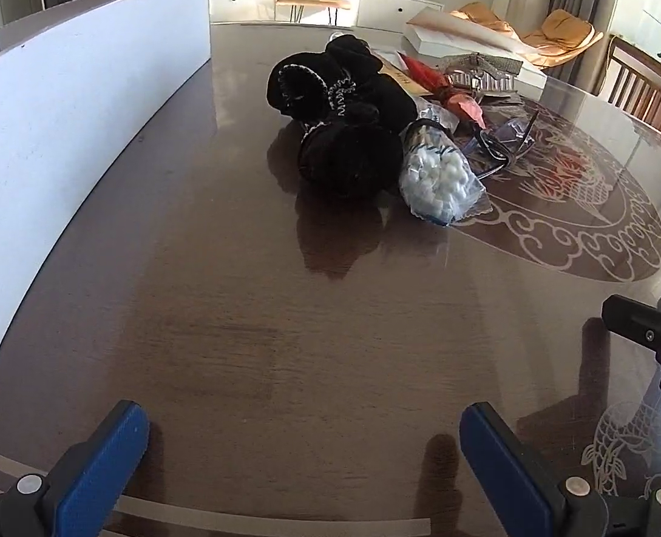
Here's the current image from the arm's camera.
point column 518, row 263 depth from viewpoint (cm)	18.1
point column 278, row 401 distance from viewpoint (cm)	12.1
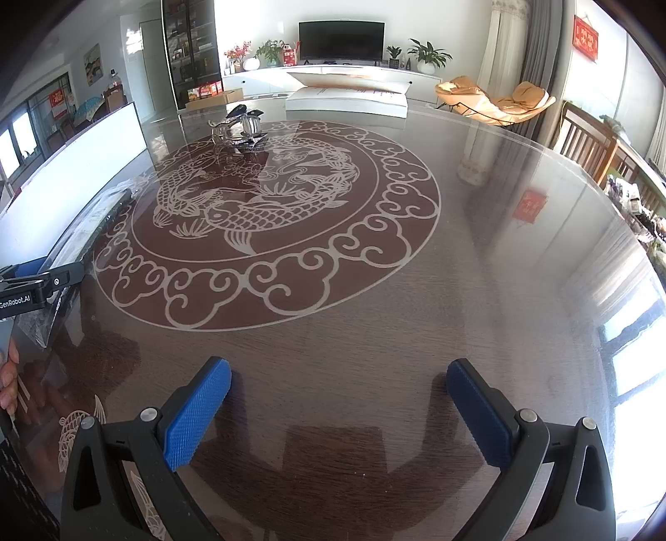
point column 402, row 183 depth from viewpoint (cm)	21.2
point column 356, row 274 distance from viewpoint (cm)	15.0
